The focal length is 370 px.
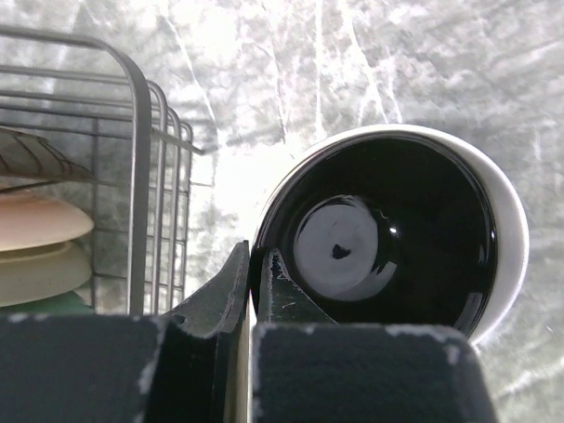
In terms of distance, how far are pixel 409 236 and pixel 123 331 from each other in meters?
0.174

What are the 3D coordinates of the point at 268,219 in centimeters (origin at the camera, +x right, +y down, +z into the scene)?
(-0.5, 0.3, 13.9)

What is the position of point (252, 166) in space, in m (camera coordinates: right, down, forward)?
(-0.019, -0.028, 0.231)

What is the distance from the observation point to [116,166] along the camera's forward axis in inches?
9.66

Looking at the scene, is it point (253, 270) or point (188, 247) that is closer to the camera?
point (253, 270)

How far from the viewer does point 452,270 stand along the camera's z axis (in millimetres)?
175

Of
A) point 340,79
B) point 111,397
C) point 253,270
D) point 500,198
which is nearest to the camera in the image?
point 111,397

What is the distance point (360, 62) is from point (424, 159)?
0.084m

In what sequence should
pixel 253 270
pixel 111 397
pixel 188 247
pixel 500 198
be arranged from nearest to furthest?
pixel 111 397
pixel 253 270
pixel 500 198
pixel 188 247

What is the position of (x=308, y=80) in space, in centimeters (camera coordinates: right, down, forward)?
(1.6, -7.9, 21.8)

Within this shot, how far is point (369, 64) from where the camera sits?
0.211 meters

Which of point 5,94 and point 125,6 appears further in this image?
point 5,94

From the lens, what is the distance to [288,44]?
216 millimetres

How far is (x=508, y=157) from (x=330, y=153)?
12.7cm

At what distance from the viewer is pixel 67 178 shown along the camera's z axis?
0.623 feet

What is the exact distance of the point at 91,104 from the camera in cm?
24.1

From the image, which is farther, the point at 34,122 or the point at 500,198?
the point at 34,122

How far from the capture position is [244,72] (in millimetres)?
223

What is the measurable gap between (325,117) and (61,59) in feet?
0.598

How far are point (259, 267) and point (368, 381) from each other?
0.292ft

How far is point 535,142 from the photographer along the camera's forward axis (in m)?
0.203

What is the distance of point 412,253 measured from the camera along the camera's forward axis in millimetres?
188

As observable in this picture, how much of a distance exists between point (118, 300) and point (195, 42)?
0.186 meters
